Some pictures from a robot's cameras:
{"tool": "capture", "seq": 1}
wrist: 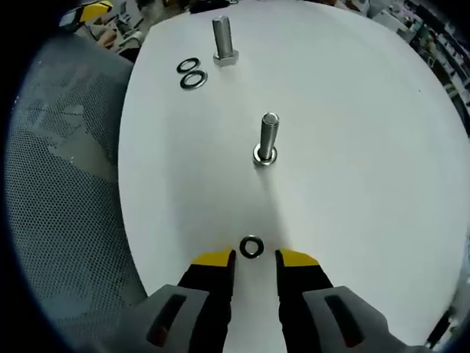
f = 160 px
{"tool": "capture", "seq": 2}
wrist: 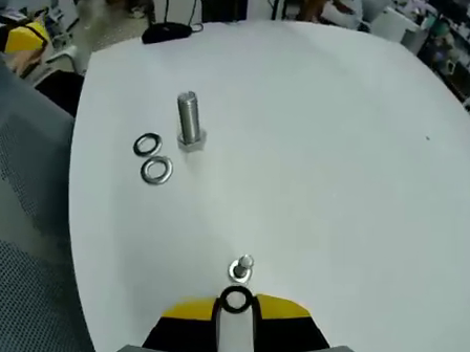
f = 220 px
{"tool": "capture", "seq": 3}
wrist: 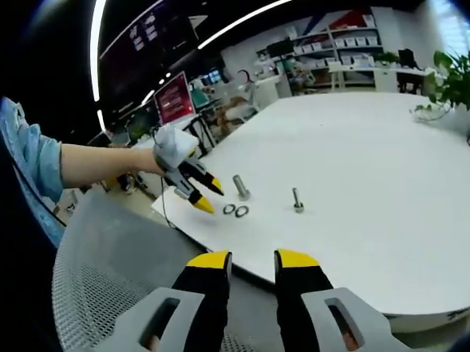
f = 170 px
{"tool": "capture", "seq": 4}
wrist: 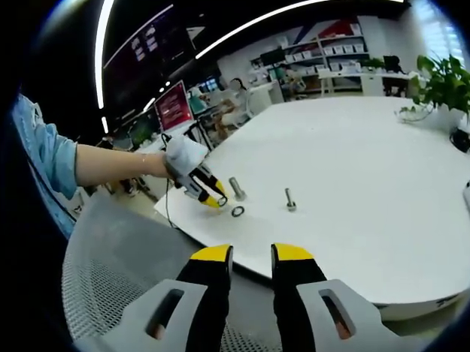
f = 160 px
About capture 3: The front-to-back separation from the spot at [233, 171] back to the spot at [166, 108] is 32.9 centimetres.
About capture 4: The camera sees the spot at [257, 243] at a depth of 30.0 centimetres.
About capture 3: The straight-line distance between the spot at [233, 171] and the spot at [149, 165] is 30.5 centimetres.
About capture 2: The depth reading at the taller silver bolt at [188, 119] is 21.7 centimetres.
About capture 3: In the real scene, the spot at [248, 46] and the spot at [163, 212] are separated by 551.4 centimetres, point to point.
